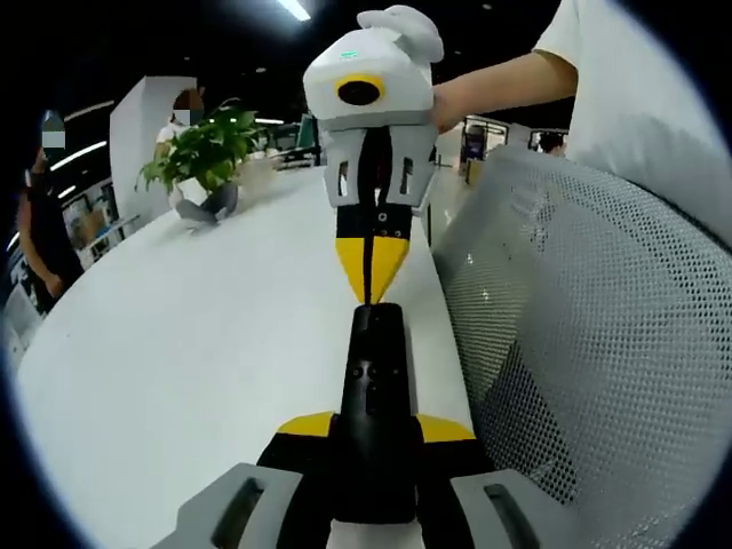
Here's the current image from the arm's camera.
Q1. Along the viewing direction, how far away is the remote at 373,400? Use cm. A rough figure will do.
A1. The camera is 12 cm from the remote at 373,400.

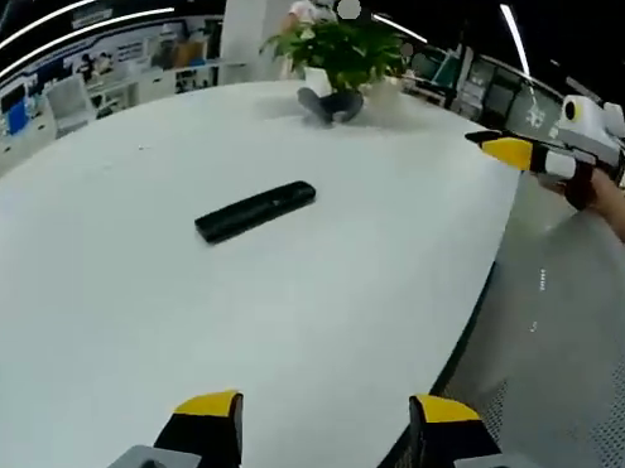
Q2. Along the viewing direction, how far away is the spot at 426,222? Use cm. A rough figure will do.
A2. The camera is 34 cm from the spot at 426,222.

